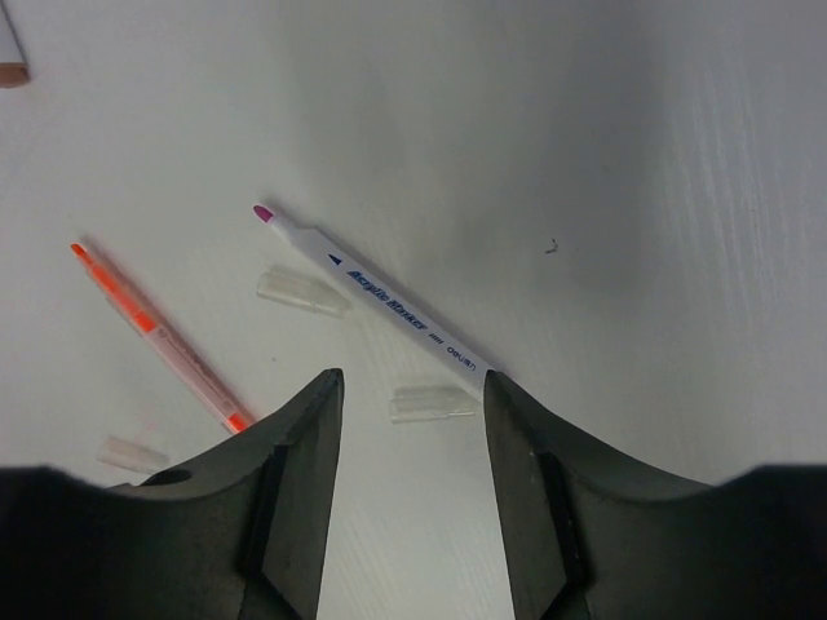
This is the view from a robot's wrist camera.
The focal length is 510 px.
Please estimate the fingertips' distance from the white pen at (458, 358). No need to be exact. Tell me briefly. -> 0.04m away.
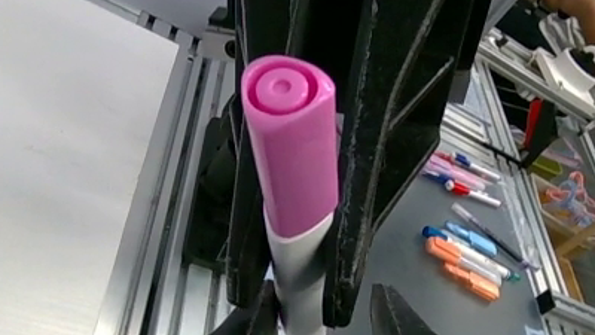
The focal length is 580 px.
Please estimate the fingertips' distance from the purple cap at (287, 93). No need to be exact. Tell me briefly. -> 0.08m away.
